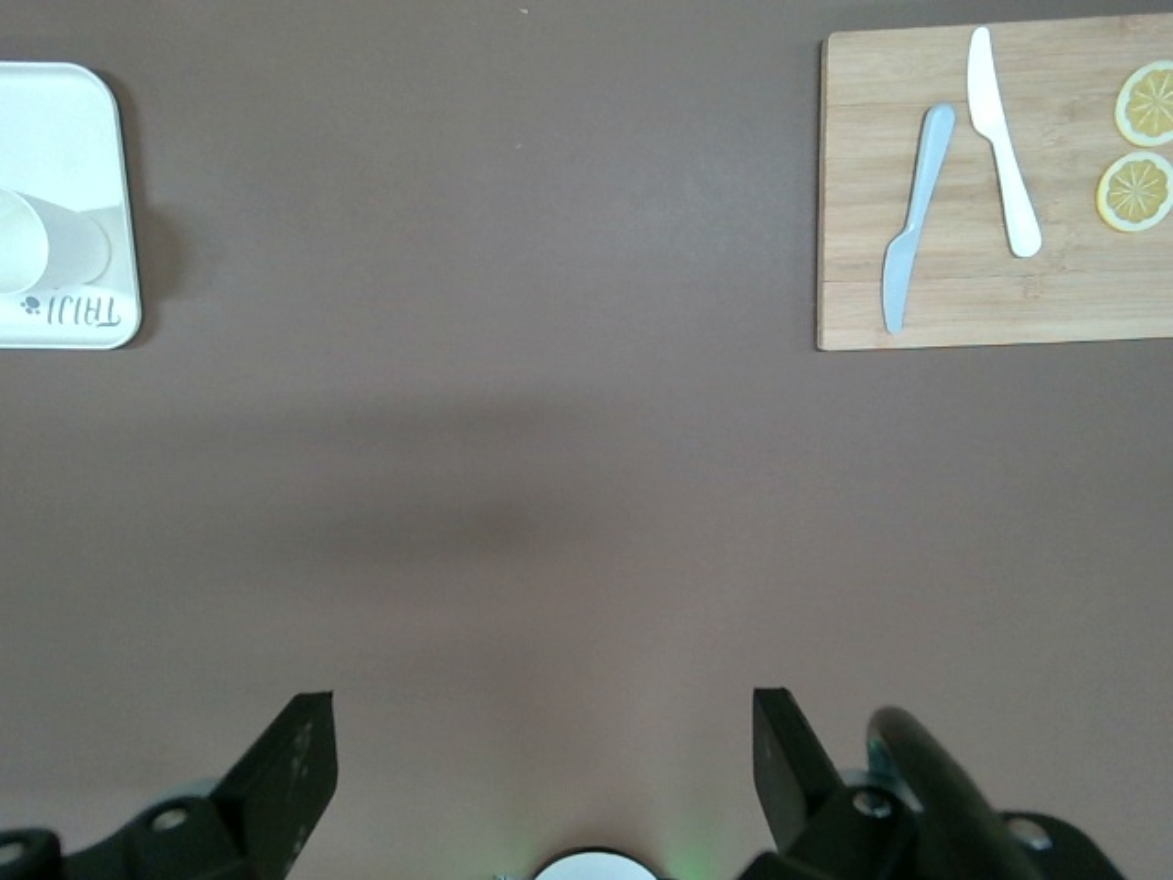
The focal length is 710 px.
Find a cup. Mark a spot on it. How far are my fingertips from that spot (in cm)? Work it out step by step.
Where the fingertips would meet: at (544, 701), depth ≈ 16.4 cm
Cup: at (55, 248), depth ≈ 52.2 cm
Ahead = object depth - fingertip depth = 52.2 - 16.4 = 35.8 cm
Right of the fingertips ≈ -38.6 cm
Down from the fingertips ≈ -20.4 cm
Straight-line distance = sqrt(ahead^2 + right^2 + down^2) = sqrt(35.8^2 + (-38.6)^2 + (-20.4)^2) = 56.5 cm
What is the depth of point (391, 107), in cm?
56.0
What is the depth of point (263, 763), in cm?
11.9
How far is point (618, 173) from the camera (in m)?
0.566
